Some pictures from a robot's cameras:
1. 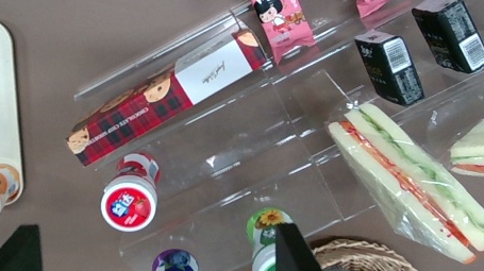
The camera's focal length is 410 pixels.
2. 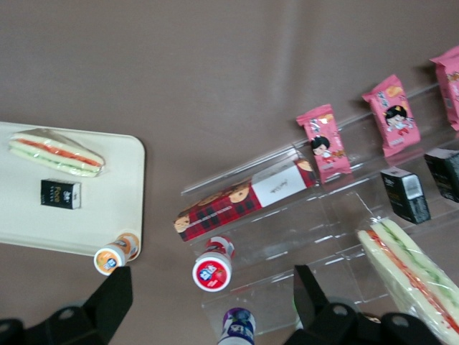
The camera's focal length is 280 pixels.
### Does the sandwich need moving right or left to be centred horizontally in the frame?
Right.

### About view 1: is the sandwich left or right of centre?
Right.

